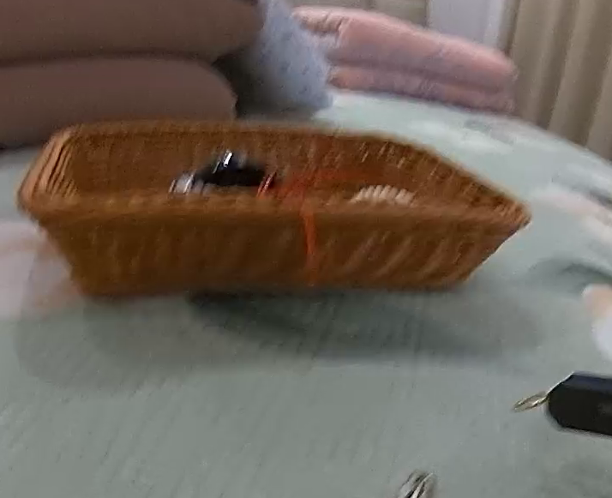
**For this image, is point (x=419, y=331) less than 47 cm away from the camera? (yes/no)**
yes

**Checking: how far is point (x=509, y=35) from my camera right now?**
Roughly 219.2 cm from the viewpoint.

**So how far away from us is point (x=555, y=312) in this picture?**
It's about 33.8 cm away.

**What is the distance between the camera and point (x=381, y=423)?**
Maybe 21.0 cm.

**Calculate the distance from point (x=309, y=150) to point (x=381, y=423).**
Close to 26.5 cm.

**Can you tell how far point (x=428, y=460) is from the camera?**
Maybe 19.3 cm.

